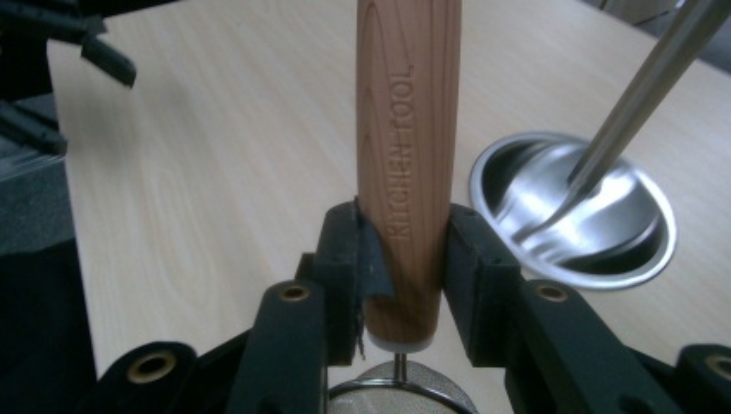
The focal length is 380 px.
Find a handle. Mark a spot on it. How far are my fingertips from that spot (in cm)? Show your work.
Where the fingertips would meet: at (394, 228), depth ≈ 11.2 cm
Handle: at (407, 28), depth ≈ 7.6 cm
Forward = object depth − fingertip depth = 7.6 − 11.2 = -3.6 cm
Right of the fingertips ≈ 0.0 cm
Down from the fingertips ≈ -4.3 cm
Total distance = √(forward² + right² + down²) = √((-3.6)² + 0.0² + (-4.3)²) = 5.6 cm
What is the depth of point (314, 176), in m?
0.295
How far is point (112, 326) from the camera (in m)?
0.228
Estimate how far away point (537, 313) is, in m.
0.064
